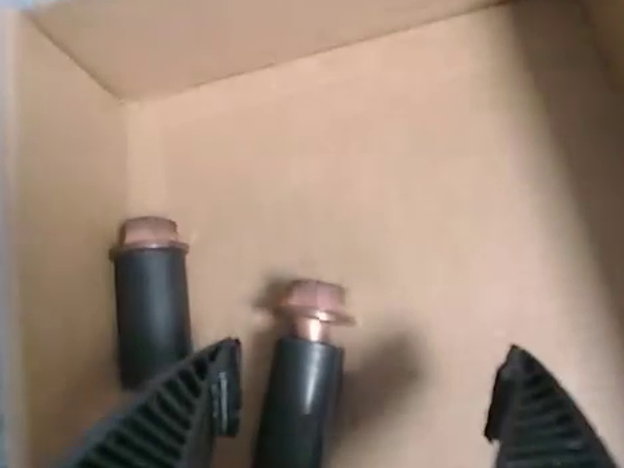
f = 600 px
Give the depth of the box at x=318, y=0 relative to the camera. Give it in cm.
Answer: 16.0 cm
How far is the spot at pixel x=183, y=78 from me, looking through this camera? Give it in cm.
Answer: 18.0 cm
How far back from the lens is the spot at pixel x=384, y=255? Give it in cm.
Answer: 16.6 cm
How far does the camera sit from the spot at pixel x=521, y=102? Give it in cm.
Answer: 17.2 cm
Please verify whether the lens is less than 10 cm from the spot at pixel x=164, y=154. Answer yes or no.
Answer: no
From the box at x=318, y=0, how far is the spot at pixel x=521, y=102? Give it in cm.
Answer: 6.3 cm
